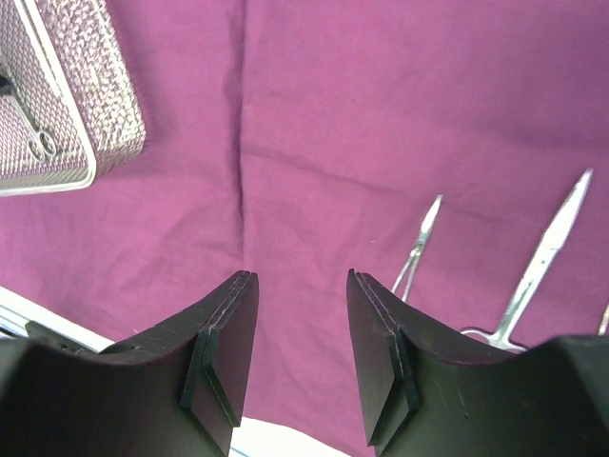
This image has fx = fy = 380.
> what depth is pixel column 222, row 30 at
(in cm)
26.0 centimetres
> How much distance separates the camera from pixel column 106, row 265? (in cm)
43.6 centimetres
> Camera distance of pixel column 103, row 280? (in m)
0.452 metres
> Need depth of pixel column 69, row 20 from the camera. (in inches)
10.1 inches
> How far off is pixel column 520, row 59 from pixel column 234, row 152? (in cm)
19.8 centimetres
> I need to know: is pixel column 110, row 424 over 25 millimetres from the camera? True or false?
true
